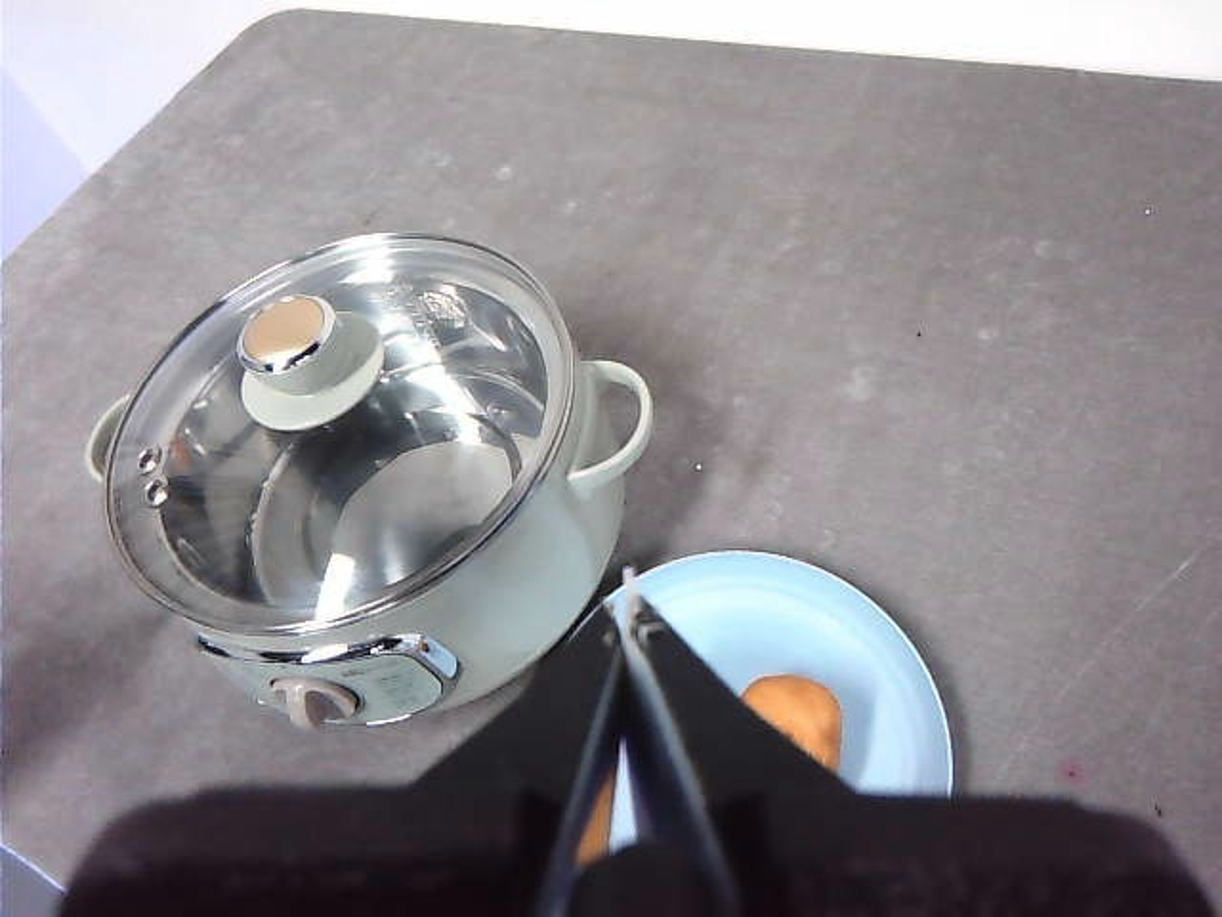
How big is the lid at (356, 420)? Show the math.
Real size ≈ 23.7 cm
Endpoints: (131, 570), (546, 294)
Size in pixels = √((546 − 131)² + (570 − 294)²) = 498 px
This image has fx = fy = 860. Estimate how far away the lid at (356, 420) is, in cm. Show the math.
Distance from the camera = focal length × real size ÷ size in pixels = 860 × 23.7 ÷ 498 = 40.9 cm
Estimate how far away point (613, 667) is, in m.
0.108
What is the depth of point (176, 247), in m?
0.756
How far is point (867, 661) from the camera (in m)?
0.442
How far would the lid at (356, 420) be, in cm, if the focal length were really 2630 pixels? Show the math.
Distance from the camera = focal length × real size ÷ size in pixels = 2630 × 23.7 ÷ 498 = 125.2 cm
